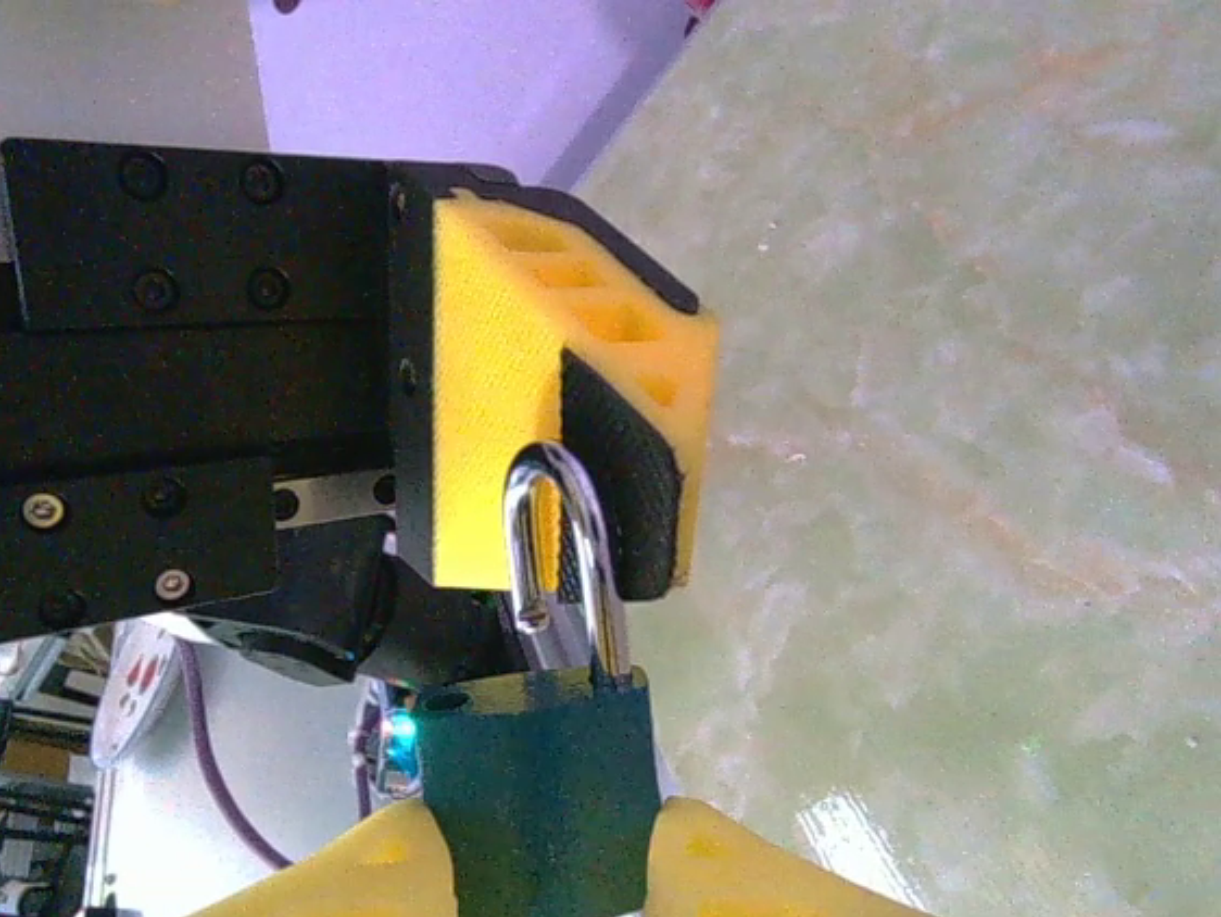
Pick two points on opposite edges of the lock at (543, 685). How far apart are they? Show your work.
True span ~ 2.4 cm
Endpoints: (418, 700), (645, 674)
Span in pixels = sqrt((645 - 418)**2 + (700 - 674)**2) = 228 px
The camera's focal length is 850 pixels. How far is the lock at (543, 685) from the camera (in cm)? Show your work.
Depth = focal length * true span / span in pixels = 850 * 2.4 / 228 = 8.9 cm
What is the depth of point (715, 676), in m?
0.335
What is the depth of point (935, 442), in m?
0.298
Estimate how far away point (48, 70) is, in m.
0.119
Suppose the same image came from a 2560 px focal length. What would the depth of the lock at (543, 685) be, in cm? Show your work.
Depth = focal length * true span / span in pixels = 2560 * 2.4 / 228 = 26.9 cm
